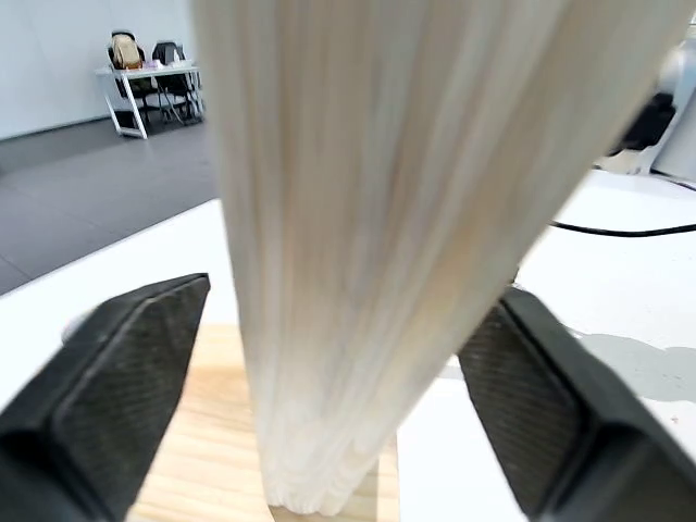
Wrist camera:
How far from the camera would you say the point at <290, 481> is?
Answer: 12.2cm
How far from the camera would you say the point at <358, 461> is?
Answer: 10.6cm
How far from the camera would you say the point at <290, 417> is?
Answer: 9.0cm
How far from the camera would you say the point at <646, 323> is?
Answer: 30.5cm
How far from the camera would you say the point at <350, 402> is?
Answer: 8.2cm
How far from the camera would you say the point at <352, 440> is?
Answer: 9.5cm
